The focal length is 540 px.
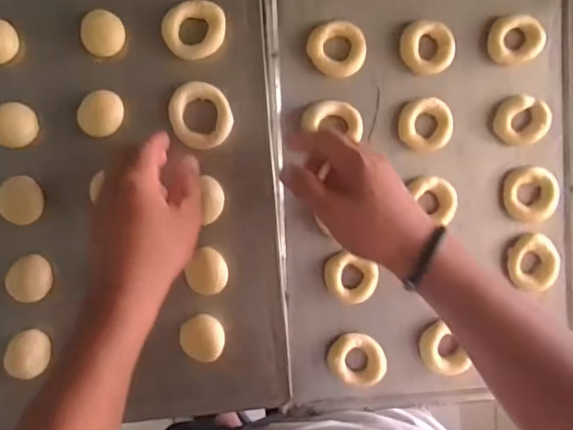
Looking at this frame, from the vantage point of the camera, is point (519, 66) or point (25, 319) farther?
point (519, 66)

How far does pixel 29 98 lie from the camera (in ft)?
1.664

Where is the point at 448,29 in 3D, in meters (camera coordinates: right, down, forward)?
(0.166, -0.189, 0.545)

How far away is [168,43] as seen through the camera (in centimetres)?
50.6

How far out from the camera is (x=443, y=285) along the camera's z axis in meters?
0.413

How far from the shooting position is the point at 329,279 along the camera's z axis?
55.1 centimetres

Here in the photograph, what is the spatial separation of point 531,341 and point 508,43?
0.323m

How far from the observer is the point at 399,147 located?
0.554m

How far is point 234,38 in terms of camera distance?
533 mm

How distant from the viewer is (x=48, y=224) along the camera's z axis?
1.706 ft

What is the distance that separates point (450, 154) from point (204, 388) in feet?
1.127

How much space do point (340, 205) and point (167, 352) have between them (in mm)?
238

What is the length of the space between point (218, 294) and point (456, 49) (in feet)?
1.148

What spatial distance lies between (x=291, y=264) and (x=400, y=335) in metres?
0.137

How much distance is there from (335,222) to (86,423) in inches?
8.93

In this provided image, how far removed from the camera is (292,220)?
0.554m

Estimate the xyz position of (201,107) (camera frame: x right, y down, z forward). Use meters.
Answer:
(-0.083, -0.106, 0.519)

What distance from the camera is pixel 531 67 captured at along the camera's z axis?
568 mm

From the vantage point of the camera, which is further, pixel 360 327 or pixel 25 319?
pixel 360 327

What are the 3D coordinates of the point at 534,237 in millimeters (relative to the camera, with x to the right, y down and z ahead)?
(259, 23, 573)
